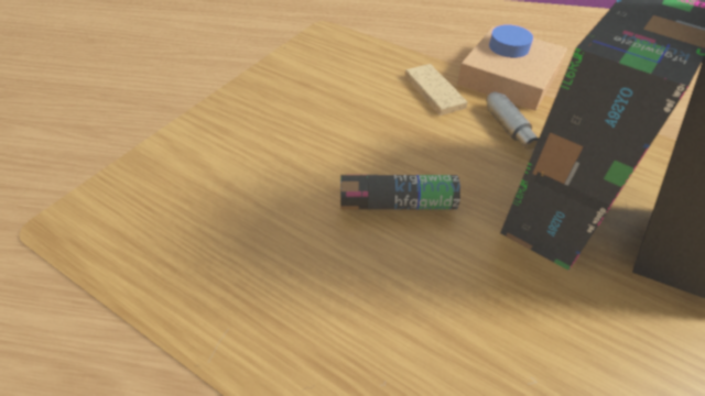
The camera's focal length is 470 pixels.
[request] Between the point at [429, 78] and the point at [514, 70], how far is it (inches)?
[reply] Roughly 2.5 inches
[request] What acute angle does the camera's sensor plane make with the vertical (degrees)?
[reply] Roughly 48°
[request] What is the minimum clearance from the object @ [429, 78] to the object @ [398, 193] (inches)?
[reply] Roughly 3.0 inches
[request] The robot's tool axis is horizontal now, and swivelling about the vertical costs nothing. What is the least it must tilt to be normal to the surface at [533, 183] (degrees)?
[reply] Roughly 0°
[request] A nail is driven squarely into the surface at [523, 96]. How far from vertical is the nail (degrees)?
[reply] Roughly 90°
